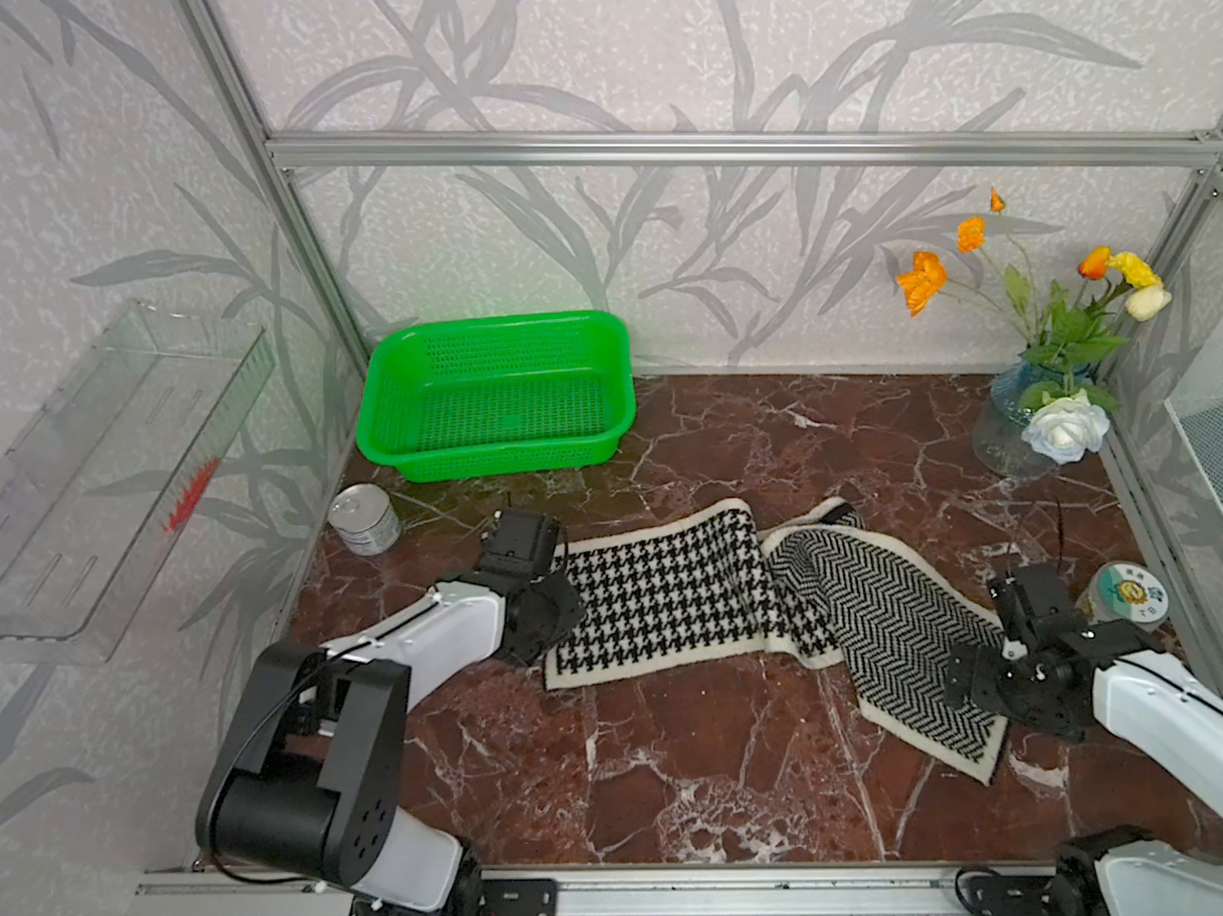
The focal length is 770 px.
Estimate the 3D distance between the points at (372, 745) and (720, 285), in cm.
84.5
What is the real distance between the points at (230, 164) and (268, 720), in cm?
74.7
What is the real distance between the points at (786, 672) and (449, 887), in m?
0.426
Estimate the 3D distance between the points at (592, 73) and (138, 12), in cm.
45.9
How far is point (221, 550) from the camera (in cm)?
91.0
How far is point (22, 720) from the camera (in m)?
0.652
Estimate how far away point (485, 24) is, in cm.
87.3
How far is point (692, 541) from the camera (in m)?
1.021
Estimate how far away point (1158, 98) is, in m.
0.935
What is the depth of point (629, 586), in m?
0.986
